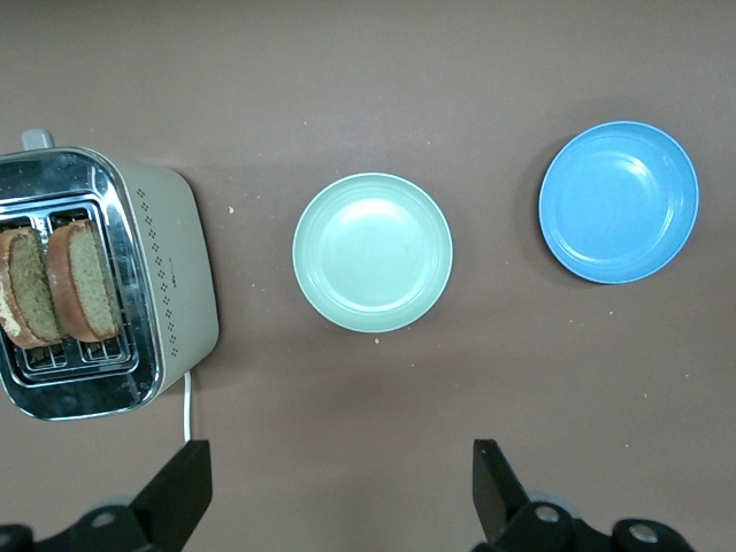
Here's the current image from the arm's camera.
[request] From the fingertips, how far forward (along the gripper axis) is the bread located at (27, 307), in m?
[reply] 0.206 m
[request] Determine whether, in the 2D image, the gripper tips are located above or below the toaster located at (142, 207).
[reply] below
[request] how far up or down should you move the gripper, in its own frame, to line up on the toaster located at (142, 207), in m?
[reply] 0.109 m up
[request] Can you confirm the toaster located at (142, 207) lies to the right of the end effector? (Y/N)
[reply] N
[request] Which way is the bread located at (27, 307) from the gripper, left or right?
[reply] left
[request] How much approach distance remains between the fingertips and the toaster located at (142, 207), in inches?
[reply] 10.4 in
